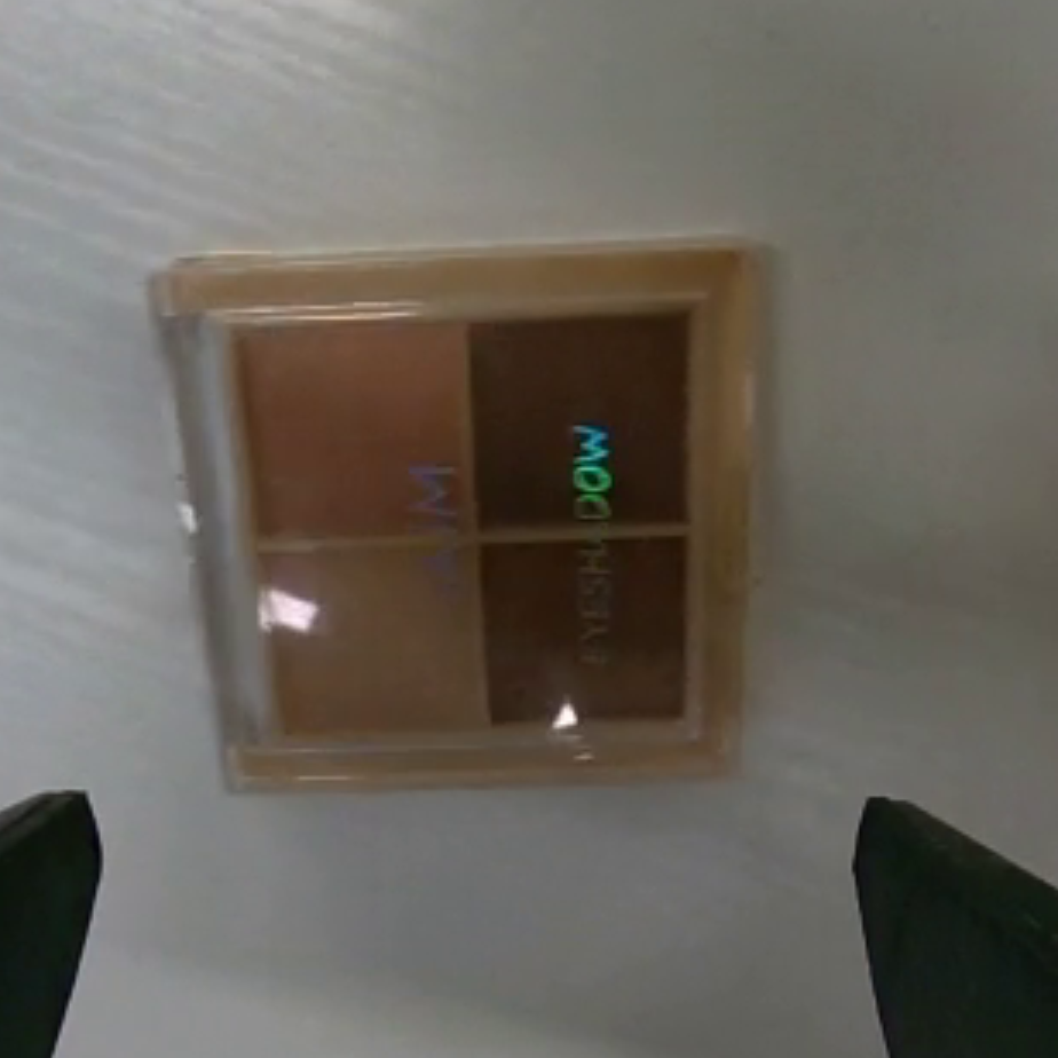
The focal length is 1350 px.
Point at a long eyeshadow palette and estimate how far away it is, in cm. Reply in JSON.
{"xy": [472, 462], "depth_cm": 16.4}
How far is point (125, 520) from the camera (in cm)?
17.0
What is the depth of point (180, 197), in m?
0.153
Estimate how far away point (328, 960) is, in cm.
20.1
